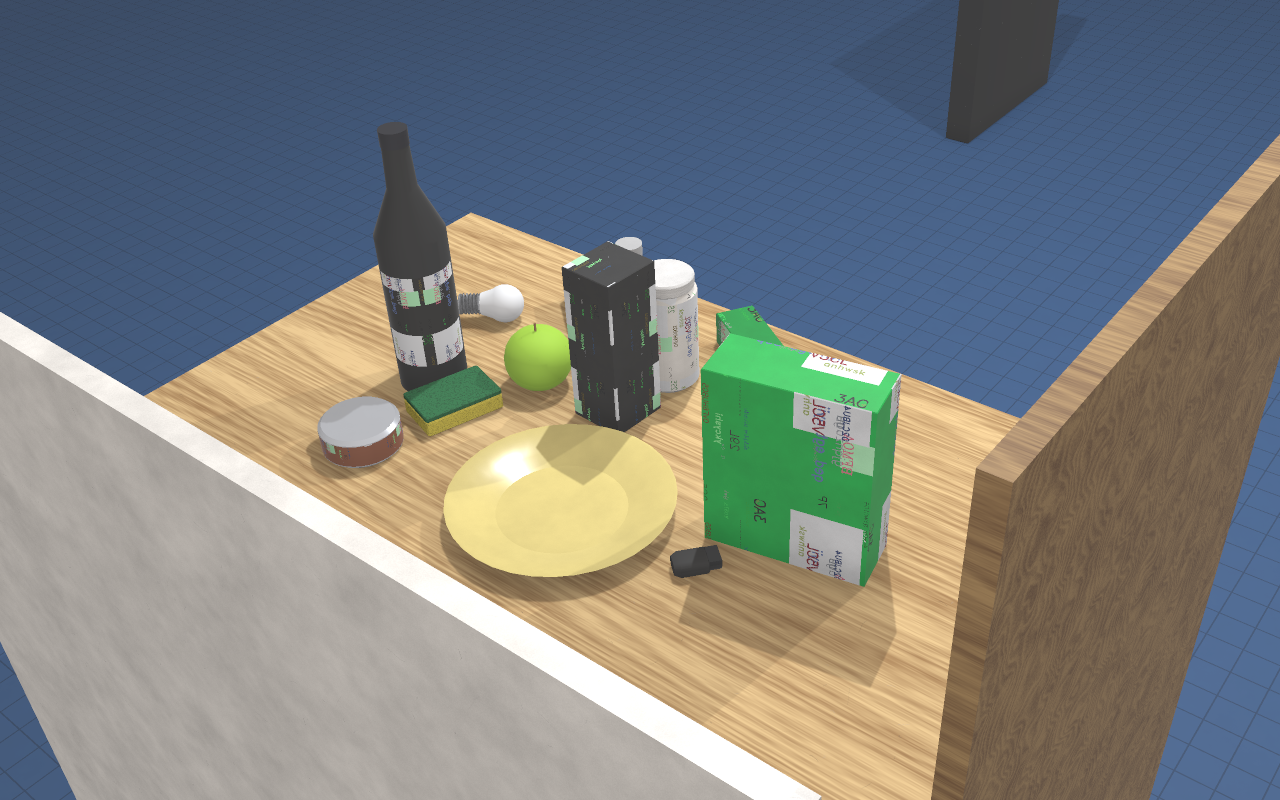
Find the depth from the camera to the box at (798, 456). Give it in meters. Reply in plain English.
Roughly 1.12 meters from the viewpoint.
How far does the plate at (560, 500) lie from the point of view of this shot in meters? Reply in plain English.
Somewhere near 1.28 meters.
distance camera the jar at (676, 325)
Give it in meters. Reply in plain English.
I'd say 1.37 meters.
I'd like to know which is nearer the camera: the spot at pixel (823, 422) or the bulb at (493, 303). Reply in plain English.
The spot at pixel (823, 422), by the look of it.
